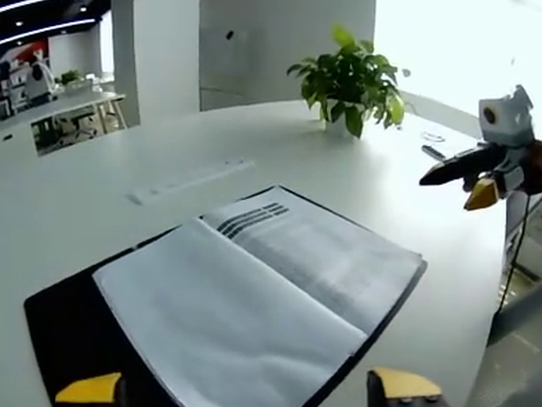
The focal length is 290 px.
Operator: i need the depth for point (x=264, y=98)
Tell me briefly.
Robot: Close to 314.0 centimeters.
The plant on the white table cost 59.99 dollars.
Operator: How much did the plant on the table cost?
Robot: The plant on the table cost 59.99 dollars.
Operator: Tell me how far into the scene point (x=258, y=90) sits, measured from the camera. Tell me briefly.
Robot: 313.6 centimeters or so.
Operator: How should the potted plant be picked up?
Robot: Gently, by its pot
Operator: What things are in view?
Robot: An open book, a black cover or mat under it, a potted plant, a white table, robot grippers and, in the background, another desk and a person.
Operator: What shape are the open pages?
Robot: Each open page is roughly rectangular.
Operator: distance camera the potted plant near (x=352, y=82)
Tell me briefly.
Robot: 82.8 centimeters.
